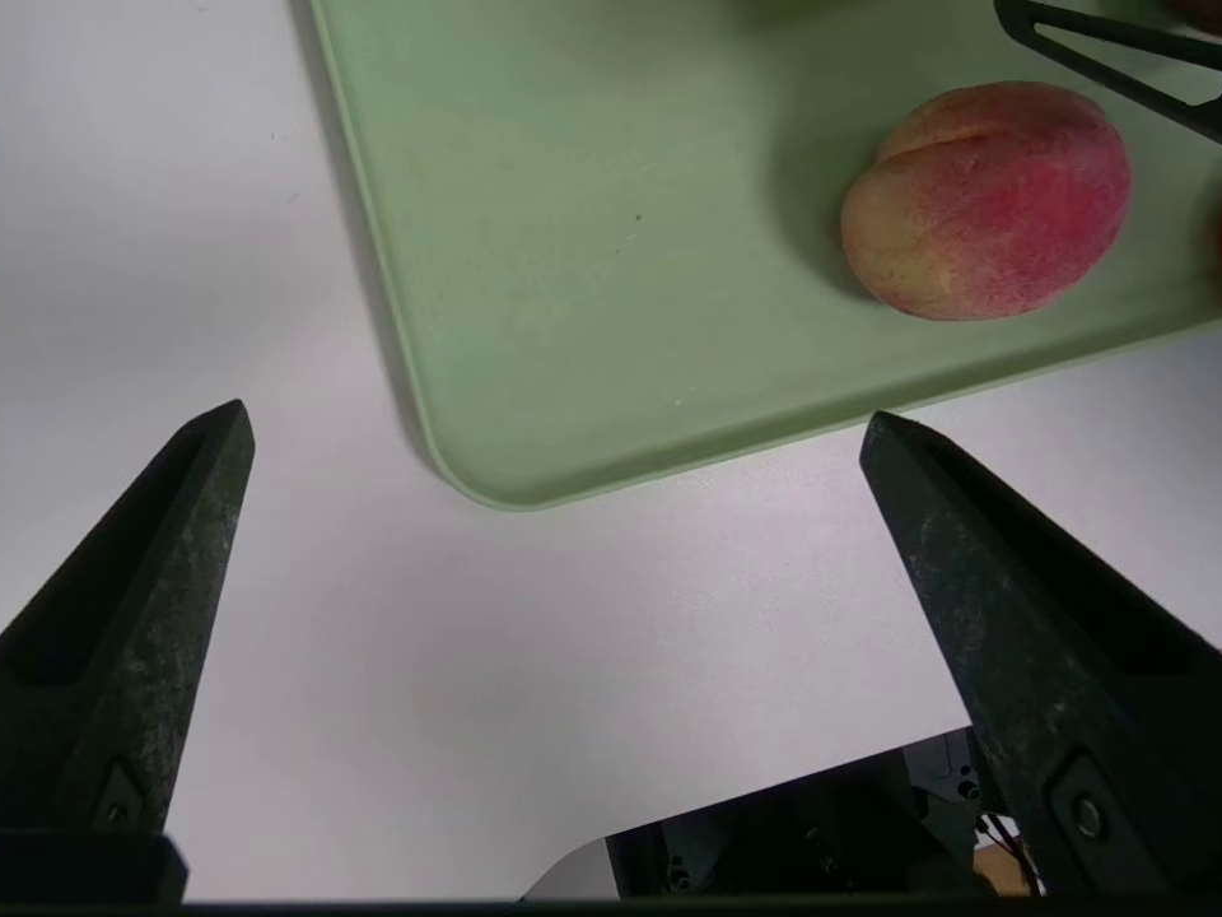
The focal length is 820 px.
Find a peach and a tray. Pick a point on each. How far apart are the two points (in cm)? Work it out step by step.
Peach: pixel (988, 199), depth ≈ 22.1 cm
Tray: pixel (610, 148), depth ≈ 27.3 cm
Offset across the image ≈ 10.1 cm
Depth offset = 27.3 − 22.1 = 5.2 cm
Total distance = √(offset across the image² + depth offset²) = √(10.1² + 5.2²) = 11.4 cm
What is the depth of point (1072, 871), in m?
0.081
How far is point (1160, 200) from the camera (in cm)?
29.9
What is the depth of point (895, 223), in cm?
24.4
